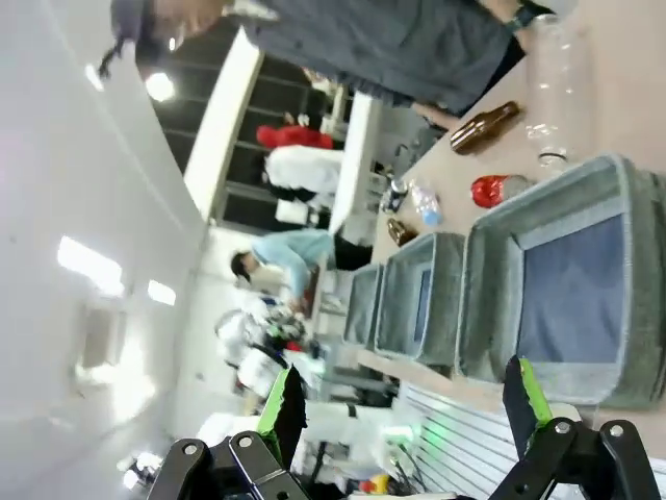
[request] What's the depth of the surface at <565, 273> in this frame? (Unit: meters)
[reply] 0.386 meters.
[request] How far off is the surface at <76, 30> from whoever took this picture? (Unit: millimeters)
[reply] 1574 millimeters.
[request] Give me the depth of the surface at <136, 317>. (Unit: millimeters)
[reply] 3622 millimeters.
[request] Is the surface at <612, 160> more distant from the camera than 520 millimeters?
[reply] No.
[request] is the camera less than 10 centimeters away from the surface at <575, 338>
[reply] No.
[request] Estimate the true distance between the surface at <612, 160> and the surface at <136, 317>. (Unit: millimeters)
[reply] 4102 millimeters.
